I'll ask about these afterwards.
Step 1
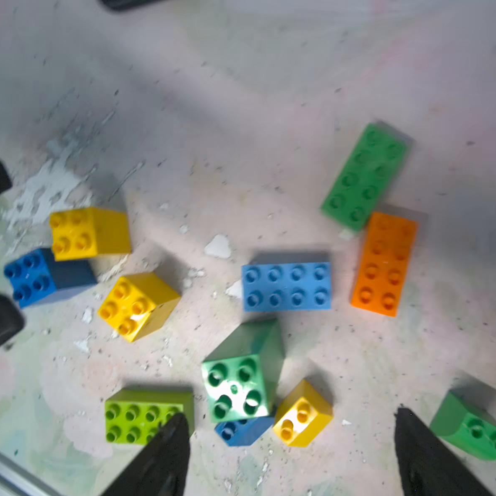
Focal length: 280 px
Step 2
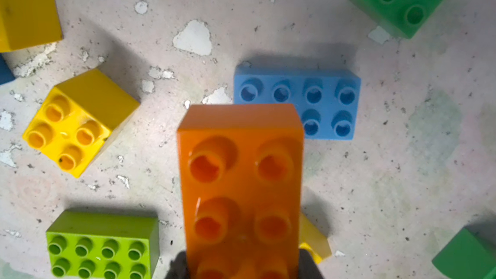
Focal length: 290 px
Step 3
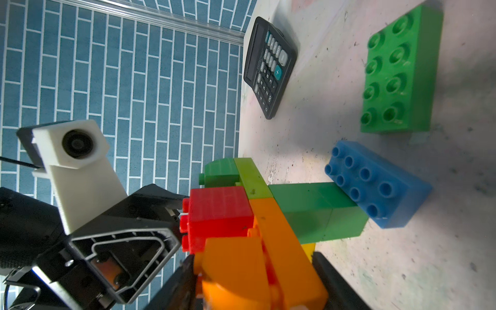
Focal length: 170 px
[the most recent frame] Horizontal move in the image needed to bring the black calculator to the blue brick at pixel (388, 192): right.
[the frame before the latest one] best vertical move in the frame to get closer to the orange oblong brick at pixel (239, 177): up
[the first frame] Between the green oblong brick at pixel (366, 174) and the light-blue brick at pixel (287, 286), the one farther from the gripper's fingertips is the green oblong brick.
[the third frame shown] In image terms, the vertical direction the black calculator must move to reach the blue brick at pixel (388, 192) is down.
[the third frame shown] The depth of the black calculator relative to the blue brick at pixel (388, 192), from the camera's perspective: farther.
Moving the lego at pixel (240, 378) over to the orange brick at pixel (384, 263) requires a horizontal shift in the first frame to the right.
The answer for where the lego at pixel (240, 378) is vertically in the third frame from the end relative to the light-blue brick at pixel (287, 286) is down.
